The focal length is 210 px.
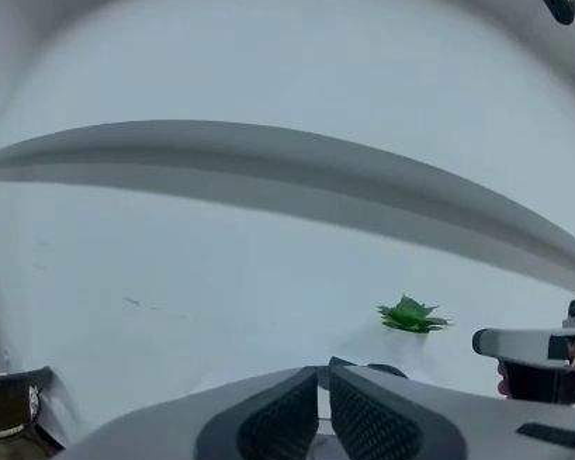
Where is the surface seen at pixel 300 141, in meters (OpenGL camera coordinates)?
(0.026, 0.213, -0.503)

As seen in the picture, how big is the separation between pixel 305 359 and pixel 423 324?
33.2 centimetres

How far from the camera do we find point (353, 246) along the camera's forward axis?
560mm

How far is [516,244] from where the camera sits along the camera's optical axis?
1.651 ft

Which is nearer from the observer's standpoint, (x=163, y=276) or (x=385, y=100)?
(x=385, y=100)

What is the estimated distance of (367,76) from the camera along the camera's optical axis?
0.506 meters

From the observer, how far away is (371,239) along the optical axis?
0.559 m

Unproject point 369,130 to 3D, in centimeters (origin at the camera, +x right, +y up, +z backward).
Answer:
(18.0, 23.7, -45.6)

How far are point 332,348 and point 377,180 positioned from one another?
1.612 feet

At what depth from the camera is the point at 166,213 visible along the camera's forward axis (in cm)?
63.2

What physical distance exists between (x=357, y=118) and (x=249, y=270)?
471 mm

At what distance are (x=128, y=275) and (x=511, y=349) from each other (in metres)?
0.863

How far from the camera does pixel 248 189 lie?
0.621m

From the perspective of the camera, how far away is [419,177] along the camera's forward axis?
1.599ft

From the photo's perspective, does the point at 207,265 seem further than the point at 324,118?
Yes

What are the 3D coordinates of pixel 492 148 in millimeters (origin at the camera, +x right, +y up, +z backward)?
(572, 267, -437)

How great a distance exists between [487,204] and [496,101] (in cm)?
41.9

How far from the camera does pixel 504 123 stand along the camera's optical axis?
0.466 meters

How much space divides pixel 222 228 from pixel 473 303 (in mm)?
802

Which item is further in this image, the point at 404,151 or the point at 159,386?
the point at 159,386

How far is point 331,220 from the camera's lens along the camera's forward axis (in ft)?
1.904
